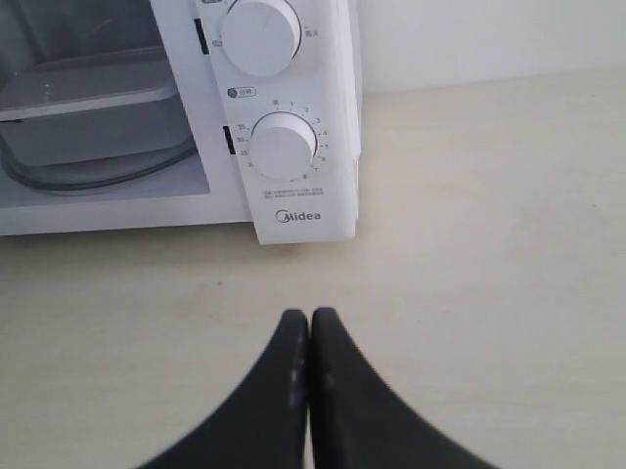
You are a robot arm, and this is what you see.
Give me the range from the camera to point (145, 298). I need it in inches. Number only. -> 15.7
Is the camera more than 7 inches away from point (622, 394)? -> yes
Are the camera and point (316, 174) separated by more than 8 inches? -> yes
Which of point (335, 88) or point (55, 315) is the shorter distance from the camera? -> point (335, 88)
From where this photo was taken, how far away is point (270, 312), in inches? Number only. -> 14.5
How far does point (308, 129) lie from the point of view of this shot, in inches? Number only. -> 12.8
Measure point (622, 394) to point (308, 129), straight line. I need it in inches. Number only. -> 9.7
